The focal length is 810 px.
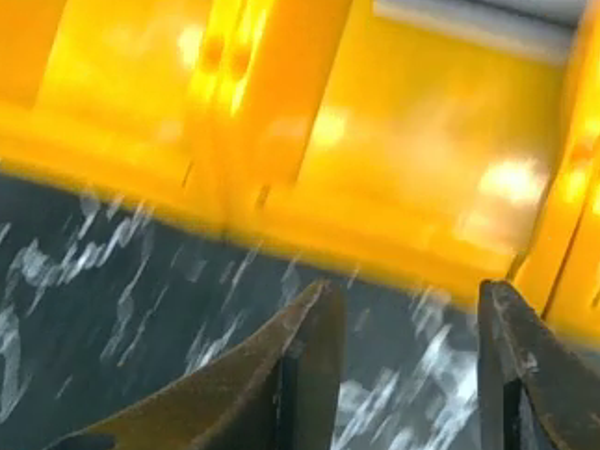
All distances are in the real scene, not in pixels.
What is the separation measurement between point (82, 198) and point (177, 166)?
0.254ft

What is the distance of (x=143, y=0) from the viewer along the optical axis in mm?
354

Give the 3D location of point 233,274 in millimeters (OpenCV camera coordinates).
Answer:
(-26, 20, 342)

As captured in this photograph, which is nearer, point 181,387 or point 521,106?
point 181,387

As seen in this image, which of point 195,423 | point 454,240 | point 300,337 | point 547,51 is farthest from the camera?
point 547,51

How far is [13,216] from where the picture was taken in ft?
1.213

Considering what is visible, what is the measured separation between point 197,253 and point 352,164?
7.5 centimetres

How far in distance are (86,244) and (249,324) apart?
0.079 metres

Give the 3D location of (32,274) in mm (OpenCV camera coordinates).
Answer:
(-110, 20, 366)

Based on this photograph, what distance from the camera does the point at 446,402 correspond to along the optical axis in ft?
1.037

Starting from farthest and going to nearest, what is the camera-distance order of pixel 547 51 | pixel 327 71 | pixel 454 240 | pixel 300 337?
pixel 327 71 > pixel 547 51 > pixel 454 240 > pixel 300 337

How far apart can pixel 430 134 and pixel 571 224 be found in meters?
0.094

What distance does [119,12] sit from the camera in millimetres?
357

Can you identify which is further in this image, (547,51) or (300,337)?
(547,51)

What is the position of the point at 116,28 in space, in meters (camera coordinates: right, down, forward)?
(-0.076, -0.083, 0.356)

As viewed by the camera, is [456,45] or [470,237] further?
[456,45]

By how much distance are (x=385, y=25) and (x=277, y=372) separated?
249 mm

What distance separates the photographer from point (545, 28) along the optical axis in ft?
1.006

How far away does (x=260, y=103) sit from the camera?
0.907 feet

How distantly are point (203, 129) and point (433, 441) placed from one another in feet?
0.494

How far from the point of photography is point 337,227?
285 millimetres

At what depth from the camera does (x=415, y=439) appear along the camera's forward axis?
319 millimetres

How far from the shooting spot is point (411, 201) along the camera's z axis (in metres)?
0.321
